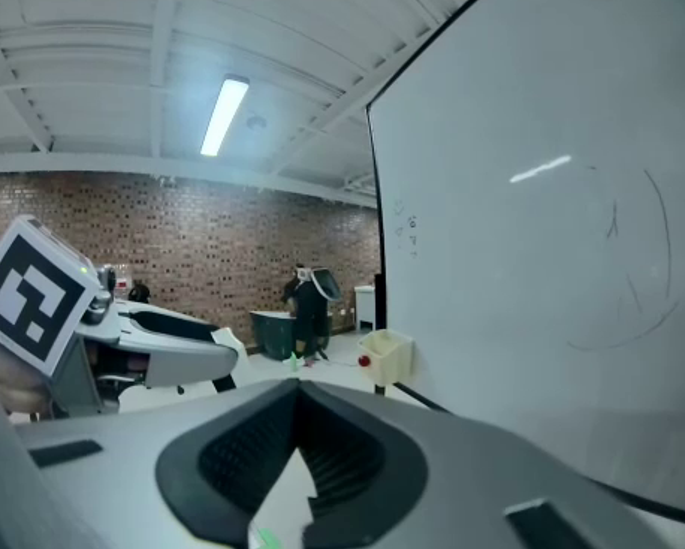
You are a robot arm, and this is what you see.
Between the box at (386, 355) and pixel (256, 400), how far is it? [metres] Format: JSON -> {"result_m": 0.5}
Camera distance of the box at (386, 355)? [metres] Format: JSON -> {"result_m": 0.5}
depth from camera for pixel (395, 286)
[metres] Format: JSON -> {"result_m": 0.6}
